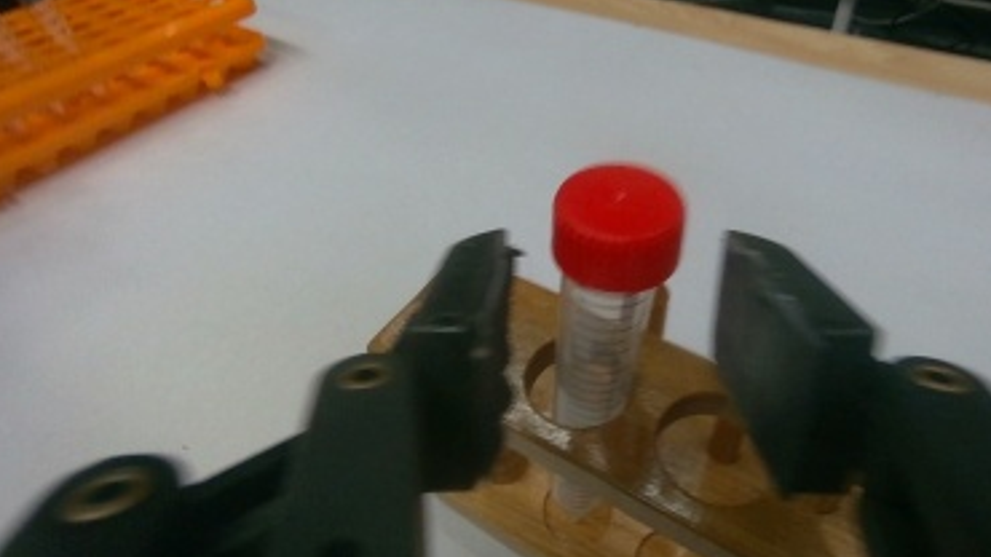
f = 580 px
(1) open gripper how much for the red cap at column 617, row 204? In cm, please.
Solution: 1.9 centimeters
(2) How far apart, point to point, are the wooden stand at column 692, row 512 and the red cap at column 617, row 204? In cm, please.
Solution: 5.6 centimeters
